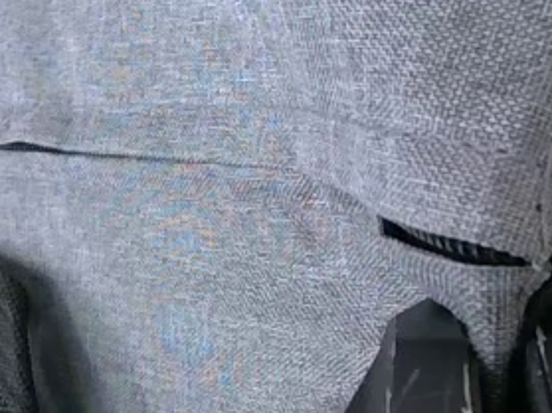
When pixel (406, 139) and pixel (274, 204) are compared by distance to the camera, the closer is pixel (406, 139).
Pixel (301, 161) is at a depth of 4 inches.
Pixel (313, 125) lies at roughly 4 inches from the camera.
